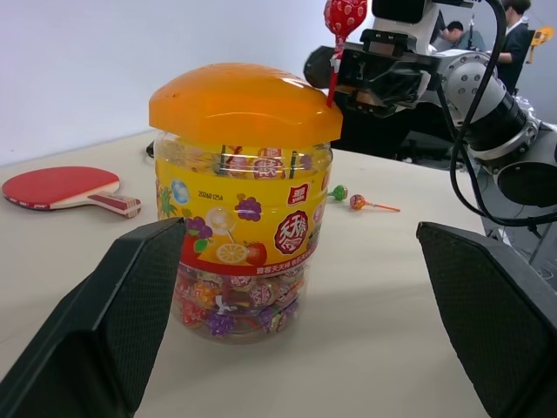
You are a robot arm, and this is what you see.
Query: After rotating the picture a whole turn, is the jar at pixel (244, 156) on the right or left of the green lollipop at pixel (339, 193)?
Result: left
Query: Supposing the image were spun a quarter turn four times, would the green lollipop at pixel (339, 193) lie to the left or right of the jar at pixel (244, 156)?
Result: right
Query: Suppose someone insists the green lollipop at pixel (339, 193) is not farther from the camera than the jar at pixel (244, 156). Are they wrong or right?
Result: wrong
